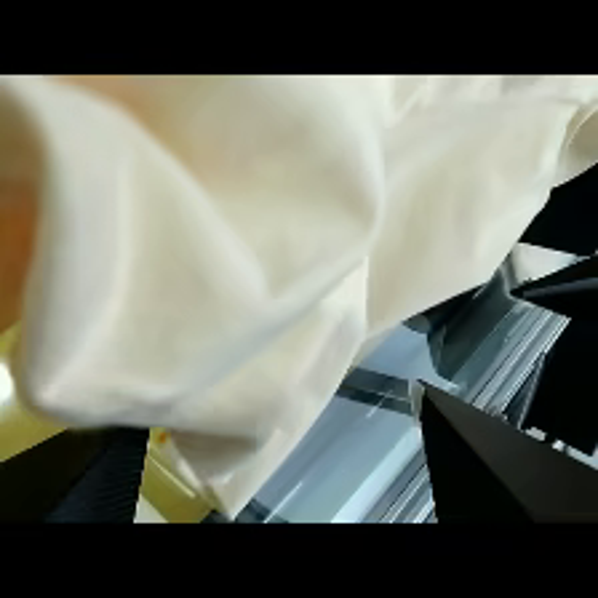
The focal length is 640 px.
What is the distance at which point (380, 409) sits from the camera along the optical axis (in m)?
0.418

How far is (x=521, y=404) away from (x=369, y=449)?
232 millimetres

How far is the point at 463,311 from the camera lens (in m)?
0.459

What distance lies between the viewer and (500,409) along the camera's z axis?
1.750 ft

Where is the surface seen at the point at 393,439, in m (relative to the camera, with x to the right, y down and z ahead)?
(0.082, 0.092, 0.456)

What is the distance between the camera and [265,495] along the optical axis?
1.141 ft

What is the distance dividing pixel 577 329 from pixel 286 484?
1.259 ft

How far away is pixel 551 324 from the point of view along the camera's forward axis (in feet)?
1.964

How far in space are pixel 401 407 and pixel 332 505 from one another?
0.082 m

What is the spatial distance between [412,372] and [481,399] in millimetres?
134

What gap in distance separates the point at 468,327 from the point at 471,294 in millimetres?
26

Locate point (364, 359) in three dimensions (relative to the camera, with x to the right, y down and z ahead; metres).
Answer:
(0.049, 0.029, 0.368)

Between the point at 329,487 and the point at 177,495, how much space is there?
6.17 inches

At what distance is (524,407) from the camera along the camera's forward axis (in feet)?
2.018

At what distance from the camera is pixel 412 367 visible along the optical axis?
1.406 feet

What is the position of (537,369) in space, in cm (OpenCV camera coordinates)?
(23.7, 5.5, 58.6)

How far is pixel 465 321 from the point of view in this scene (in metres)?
0.468

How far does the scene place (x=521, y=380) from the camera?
563 millimetres
